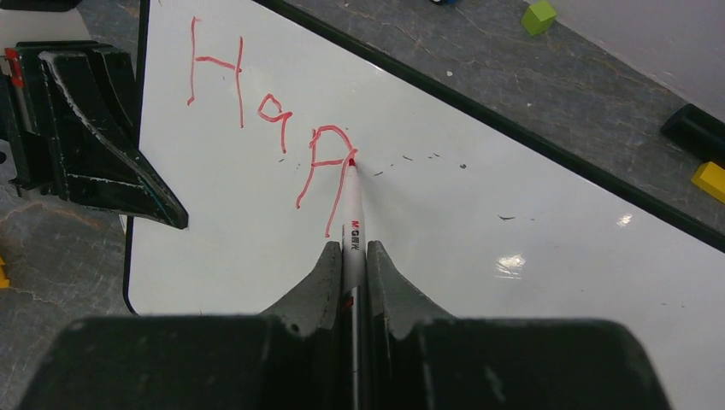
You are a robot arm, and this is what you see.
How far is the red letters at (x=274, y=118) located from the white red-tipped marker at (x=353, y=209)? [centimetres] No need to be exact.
8 centimetres
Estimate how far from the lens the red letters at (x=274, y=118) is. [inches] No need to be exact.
8 inches
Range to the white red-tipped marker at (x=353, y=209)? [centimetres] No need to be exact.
16 centimetres
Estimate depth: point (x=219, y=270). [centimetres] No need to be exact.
26 centimetres
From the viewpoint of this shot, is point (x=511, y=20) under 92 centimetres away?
yes
